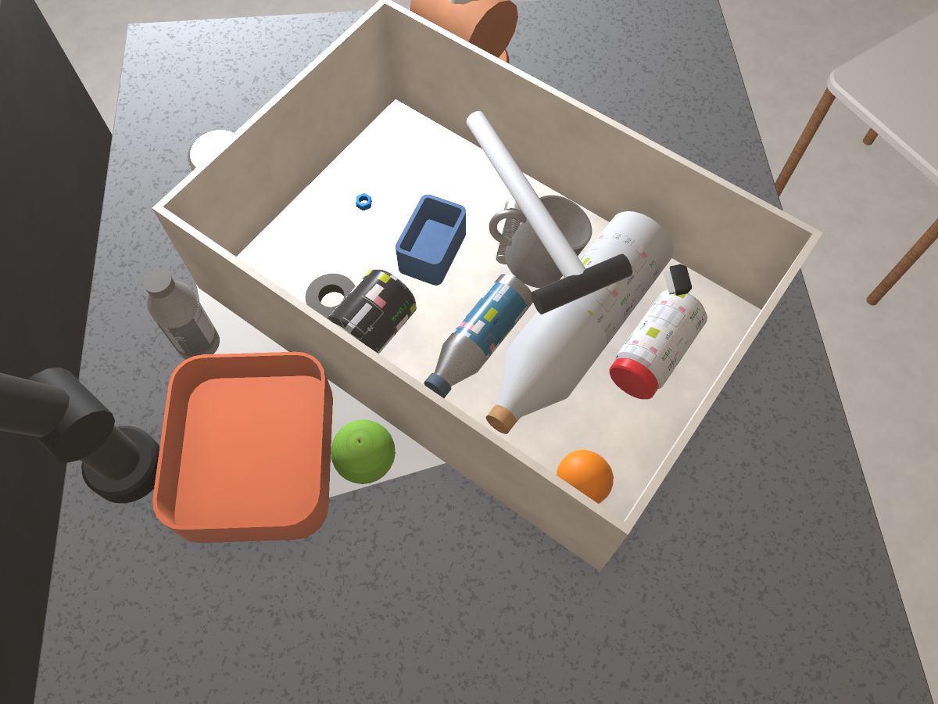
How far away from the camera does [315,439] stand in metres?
0.940

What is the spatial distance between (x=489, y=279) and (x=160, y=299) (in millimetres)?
394

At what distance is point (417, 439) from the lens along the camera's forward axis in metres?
0.928

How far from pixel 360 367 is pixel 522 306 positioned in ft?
0.748

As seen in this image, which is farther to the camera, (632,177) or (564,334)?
(632,177)

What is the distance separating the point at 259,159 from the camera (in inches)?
38.45

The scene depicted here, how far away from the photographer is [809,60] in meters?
2.485

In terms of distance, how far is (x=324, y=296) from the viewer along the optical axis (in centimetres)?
102.4

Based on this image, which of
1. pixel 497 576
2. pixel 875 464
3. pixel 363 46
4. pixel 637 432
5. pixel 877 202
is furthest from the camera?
pixel 877 202

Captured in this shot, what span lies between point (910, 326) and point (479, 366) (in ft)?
5.239

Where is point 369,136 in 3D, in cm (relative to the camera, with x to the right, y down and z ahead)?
(-13.9, -30.1, 113.6)

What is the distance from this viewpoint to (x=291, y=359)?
0.934 meters

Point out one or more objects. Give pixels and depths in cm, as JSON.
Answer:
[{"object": "mug", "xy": [531, 249], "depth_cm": 96.1}]

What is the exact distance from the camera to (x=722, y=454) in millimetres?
936

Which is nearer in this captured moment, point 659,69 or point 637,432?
point 637,432

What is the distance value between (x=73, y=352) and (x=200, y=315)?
43.5 cm

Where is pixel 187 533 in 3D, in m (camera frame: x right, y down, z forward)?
(-0.296, 0.191, 0.853)

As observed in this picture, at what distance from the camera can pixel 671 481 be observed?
923 millimetres
